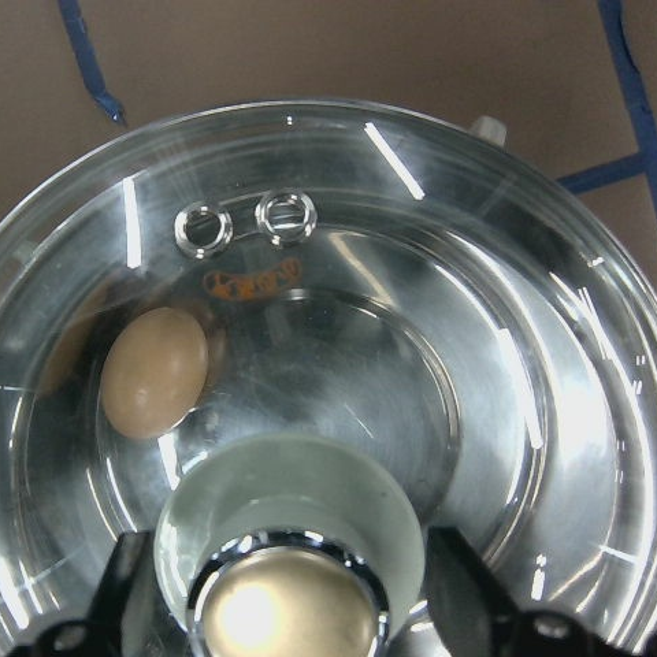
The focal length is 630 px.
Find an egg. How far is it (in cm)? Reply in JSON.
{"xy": [156, 366], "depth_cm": 24.5}
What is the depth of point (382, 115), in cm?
18.8
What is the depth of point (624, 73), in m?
0.29
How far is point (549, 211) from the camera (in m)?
0.18
